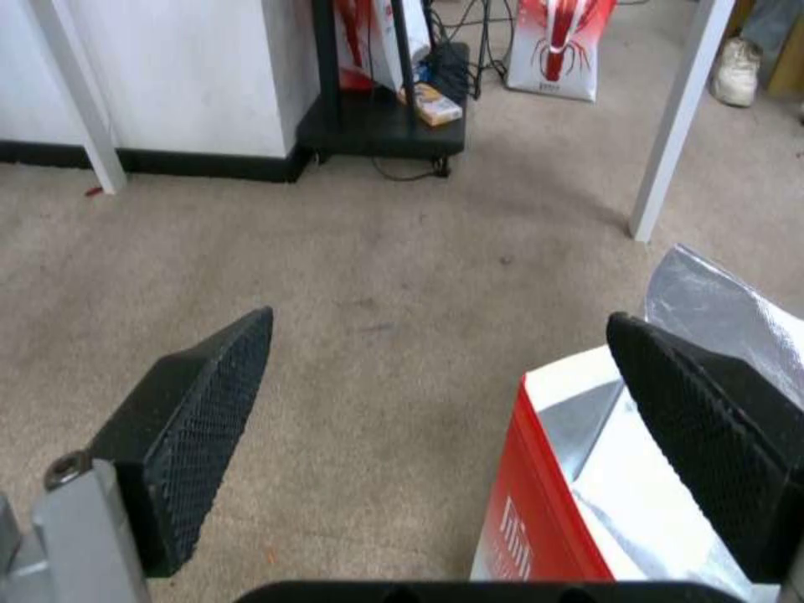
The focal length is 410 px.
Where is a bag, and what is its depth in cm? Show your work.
Position in the image: (557, 36)
Endpoints: (514, 35), (596, 50)
Size in pixels = √((596 - 514)² + (50 - 35)²) = 83 px
Physical size ≈ 25.2 cm
Depth = focal length × physical size / size in pixels = 410 × 25.2 / 83 = 124.5 cm
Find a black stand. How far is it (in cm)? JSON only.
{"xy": [344, 122], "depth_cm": 103.6}
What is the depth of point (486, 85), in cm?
140.9
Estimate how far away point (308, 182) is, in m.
1.005
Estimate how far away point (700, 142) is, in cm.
113.9
